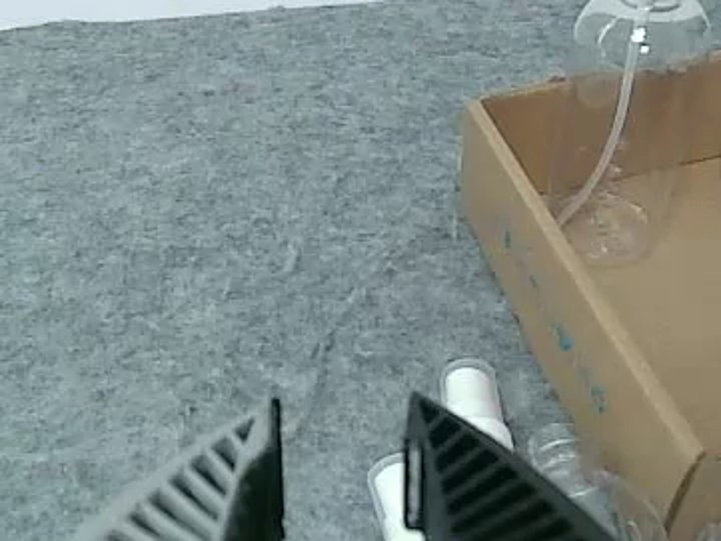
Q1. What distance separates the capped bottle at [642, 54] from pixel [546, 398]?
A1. 122 mm

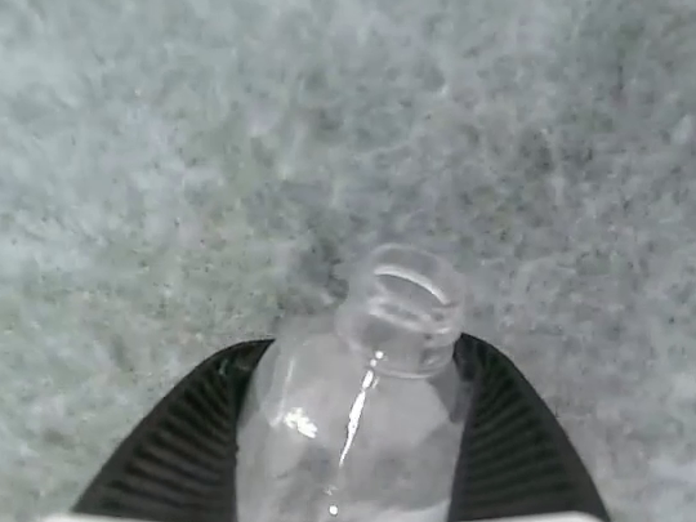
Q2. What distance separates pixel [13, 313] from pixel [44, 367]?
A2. 15 mm

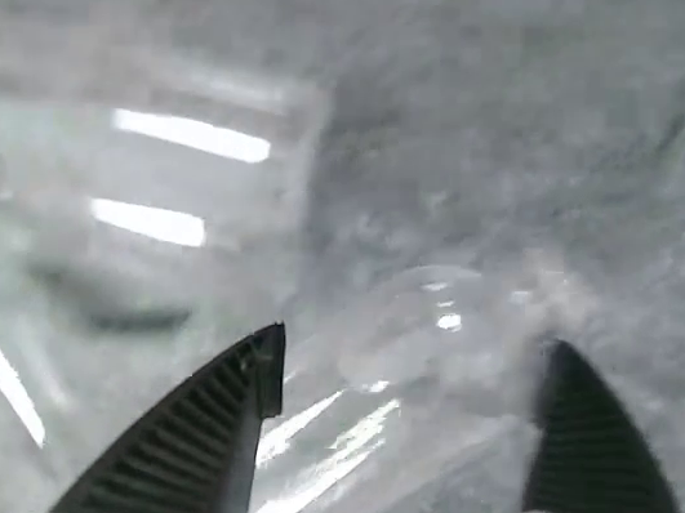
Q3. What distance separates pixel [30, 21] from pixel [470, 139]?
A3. 97 mm

